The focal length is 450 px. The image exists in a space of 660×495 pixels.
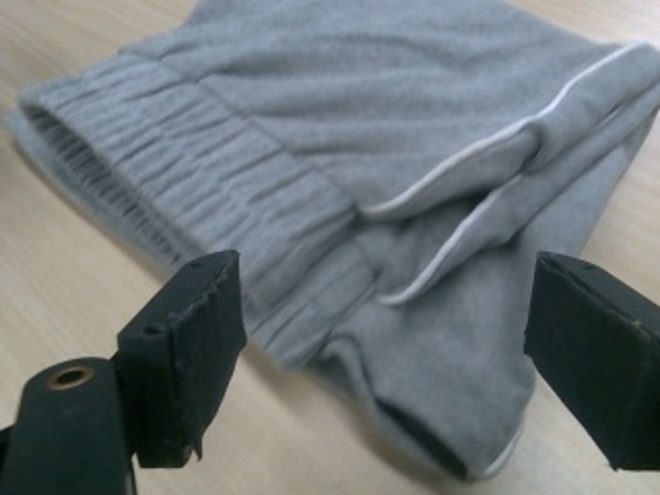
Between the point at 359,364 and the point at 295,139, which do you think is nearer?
the point at 359,364

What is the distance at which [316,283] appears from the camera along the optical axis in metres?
0.139

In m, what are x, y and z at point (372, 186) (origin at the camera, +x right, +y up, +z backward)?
(0.014, 0.020, -0.145)

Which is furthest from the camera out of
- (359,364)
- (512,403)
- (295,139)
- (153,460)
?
(295,139)

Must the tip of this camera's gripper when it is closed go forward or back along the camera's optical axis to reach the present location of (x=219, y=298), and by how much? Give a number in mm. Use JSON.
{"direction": "back", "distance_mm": 31}

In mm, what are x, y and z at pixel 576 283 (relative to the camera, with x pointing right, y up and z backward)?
(45, -7, -80)

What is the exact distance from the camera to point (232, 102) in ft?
0.567

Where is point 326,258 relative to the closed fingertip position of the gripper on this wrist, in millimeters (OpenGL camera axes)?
(-13, 3, -31)

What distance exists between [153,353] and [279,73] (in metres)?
0.144

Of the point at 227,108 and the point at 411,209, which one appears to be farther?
the point at 227,108

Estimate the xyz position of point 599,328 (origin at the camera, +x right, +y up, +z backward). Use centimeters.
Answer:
(4.5, -1.4, -7.3)

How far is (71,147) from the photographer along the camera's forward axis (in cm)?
19.4

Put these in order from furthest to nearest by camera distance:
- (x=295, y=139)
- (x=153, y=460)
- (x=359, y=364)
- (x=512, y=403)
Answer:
(x=295, y=139)
(x=359, y=364)
(x=512, y=403)
(x=153, y=460)

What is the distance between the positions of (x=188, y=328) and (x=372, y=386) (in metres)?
0.071

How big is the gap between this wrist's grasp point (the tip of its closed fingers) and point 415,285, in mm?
29

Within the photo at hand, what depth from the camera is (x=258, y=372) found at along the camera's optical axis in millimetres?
151

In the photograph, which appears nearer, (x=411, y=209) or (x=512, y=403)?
(x=512, y=403)

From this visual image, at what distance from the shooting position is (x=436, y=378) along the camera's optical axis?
0.127 m

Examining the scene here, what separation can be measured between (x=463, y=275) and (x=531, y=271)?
21 mm

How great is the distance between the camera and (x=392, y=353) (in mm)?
131

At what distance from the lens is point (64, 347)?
0.162m

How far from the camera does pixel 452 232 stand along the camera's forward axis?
0.142m

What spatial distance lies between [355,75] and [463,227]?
0.077 meters

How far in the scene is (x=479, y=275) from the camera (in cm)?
14.2

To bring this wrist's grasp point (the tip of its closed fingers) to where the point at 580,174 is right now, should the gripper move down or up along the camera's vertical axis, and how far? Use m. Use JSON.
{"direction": "up", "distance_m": 0.032}

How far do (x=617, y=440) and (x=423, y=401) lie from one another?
59 mm

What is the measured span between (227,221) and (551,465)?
0.123m
